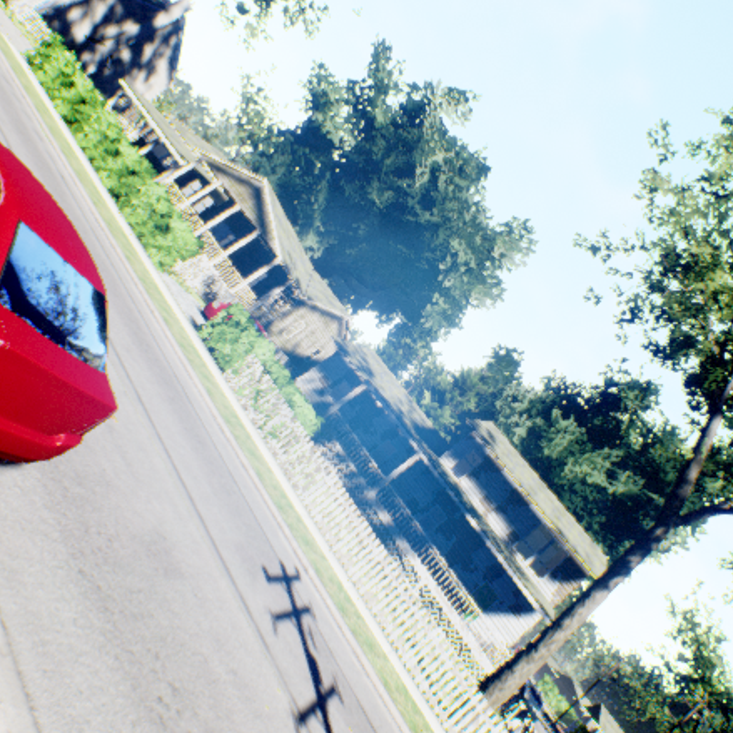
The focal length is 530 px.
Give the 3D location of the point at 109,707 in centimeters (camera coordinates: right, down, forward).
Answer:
(-196, 263, 454)

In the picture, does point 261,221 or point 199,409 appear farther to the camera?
point 261,221

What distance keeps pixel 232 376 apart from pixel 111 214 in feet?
23.3

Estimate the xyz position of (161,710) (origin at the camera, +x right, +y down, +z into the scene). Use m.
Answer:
(-1.75, 2.97, 5.04)

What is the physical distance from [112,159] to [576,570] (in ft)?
101

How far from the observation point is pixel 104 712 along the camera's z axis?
447cm

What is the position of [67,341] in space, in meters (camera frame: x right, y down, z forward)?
(-2.49, -0.23, 4.76)

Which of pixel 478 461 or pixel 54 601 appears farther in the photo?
pixel 478 461

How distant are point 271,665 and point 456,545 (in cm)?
2557

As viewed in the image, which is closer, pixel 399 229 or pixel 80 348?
pixel 80 348

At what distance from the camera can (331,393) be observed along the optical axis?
3635 cm

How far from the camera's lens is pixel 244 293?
33.3 m

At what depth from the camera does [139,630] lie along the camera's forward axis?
18.0 ft

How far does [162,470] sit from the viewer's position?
28.0 ft

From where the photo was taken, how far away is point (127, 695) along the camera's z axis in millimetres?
4799

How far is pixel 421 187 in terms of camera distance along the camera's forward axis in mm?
61243

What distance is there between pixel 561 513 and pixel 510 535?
15.8 ft

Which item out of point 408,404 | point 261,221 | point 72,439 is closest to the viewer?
point 72,439

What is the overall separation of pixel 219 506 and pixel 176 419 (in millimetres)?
2056

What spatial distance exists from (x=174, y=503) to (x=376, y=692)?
237 inches

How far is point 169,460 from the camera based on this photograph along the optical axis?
9063 mm

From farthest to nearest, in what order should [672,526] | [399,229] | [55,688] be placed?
[399,229]
[672,526]
[55,688]

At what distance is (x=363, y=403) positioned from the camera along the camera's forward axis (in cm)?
3538
